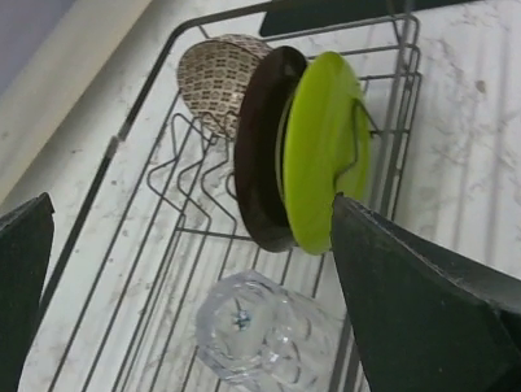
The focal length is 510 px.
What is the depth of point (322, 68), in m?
0.34
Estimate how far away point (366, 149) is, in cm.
38.9
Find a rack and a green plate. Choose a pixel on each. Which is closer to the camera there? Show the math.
Rack: pixel (157, 234), depth ≈ 54.5 cm
Green plate: pixel (319, 151), depth ≈ 32.7 cm
Depths: 32.7 < 54.5
Closer to the camera: green plate
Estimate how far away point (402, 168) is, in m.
0.42
